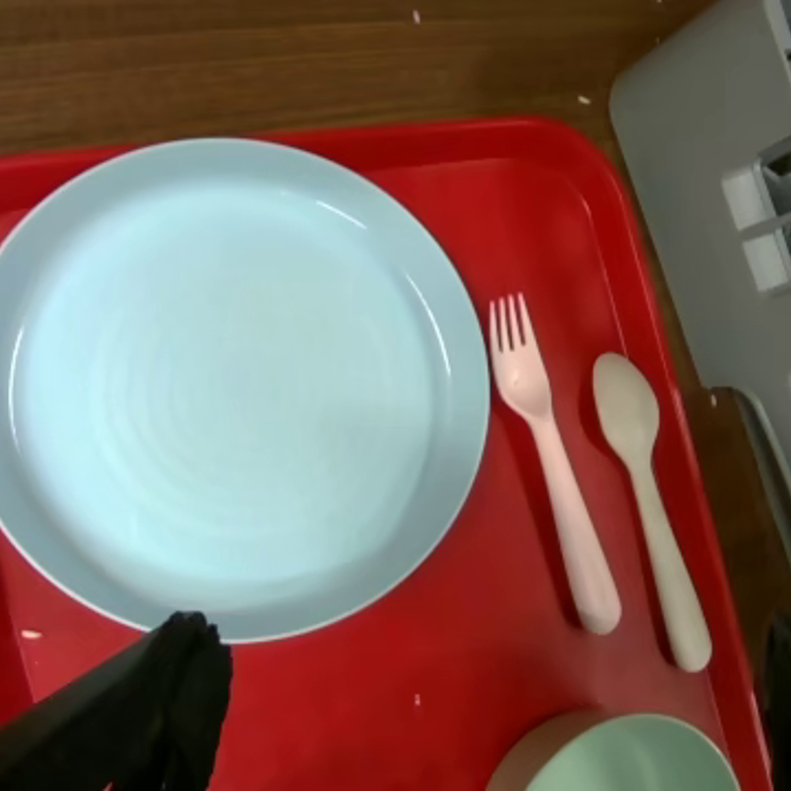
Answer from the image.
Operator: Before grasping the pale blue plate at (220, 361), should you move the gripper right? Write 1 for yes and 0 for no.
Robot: 0
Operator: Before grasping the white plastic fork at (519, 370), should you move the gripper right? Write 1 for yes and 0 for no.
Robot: 1
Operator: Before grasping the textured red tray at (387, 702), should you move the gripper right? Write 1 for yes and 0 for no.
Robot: 0
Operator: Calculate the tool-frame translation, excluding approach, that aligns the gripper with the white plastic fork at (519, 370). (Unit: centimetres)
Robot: Right 1.2 cm, then down 5.8 cm
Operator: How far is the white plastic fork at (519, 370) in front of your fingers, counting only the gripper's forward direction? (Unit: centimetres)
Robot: About 22.3 cm
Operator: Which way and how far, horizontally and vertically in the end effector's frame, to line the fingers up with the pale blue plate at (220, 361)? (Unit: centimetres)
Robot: Left 10.4 cm, then down 3.6 cm
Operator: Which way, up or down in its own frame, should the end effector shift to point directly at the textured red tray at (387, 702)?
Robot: Down
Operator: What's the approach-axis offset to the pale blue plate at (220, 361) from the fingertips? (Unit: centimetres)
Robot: About 18.1 cm
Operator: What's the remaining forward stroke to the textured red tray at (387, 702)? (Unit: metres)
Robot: About 0.133 m
